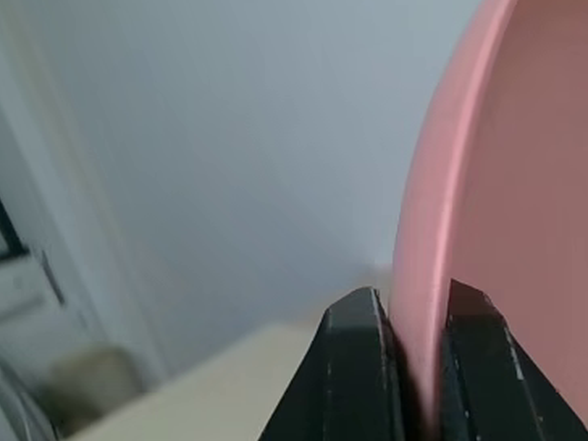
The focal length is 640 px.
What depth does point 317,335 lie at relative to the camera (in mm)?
74

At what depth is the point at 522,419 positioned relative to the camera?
0.201 feet

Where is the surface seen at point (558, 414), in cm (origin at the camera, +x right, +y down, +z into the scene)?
(2.7, 2.0, 6.2)

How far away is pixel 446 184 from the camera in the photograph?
7.5cm

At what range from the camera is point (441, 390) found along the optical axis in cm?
6.8

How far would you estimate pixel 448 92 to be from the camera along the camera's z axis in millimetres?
86

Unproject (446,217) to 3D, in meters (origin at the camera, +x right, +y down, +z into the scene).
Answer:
(0.018, 0.000, 0.074)

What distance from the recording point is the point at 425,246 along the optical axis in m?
0.075

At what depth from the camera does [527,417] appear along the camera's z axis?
0.201ft

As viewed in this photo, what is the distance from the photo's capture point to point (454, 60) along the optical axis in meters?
0.091

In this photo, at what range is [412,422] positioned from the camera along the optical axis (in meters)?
0.070

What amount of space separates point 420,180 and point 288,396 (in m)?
0.033

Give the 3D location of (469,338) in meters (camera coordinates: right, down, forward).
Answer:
(0.019, 0.013, 0.069)
